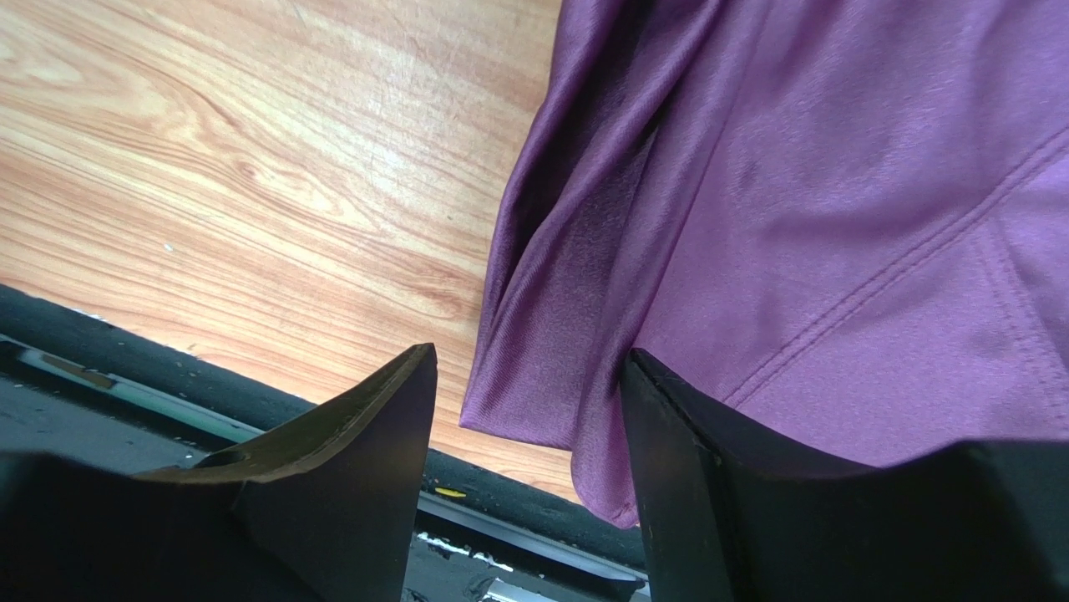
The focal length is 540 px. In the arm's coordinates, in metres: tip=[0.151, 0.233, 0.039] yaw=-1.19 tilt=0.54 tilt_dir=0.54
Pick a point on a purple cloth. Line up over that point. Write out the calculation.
Purple cloth: at (785, 218)
Going straight down, the gripper lands at: (531, 337)
Error right in the image ≈ 0.072 m
Error up in the image ≈ 0.036 m
Image right, in the arm's axes = (cos(yaw), sin(yaw)) = (cos(-1.19), sin(-1.19)) = (0.372, -0.928)
Image up, in the arm's axes = (-sin(yaw), cos(yaw)) = (0.928, 0.372)
Move = error right · image right + error up · image up = 0.072 · (0.372, -0.928) + 0.036 · (0.928, 0.372) = (0.060, -0.053) m
New position = tip + move = (0.151, 0.233) + (0.060, -0.053) = (0.211, 0.180) m
Distance to move = √(0.060² + (-0.053)²) = 0.080 m
Lined up to begin with (within 0.02 m)? 0.080 ≥ 0.02, so no
